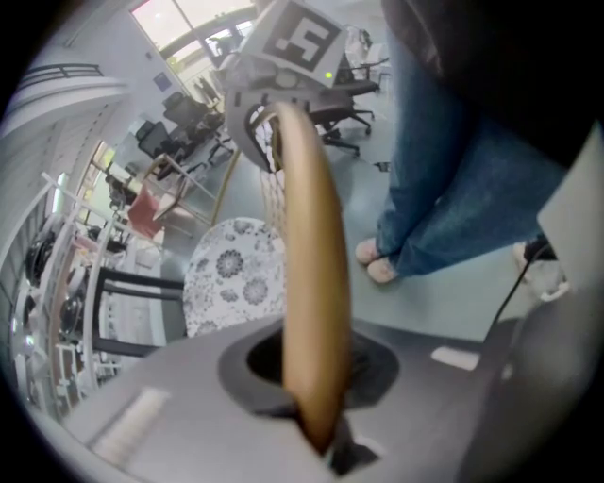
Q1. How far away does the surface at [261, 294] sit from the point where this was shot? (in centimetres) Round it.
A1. 32 cm from the camera.

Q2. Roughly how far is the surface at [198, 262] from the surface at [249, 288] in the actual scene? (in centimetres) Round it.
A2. That's roughly 22 cm.

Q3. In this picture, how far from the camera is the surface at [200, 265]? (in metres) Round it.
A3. I'd say 0.39 m.

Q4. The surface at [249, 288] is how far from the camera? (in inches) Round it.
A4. About 13 in from the camera.

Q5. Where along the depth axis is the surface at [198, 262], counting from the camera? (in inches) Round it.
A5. I'd estimate 16 in.

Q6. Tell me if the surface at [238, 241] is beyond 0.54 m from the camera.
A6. No

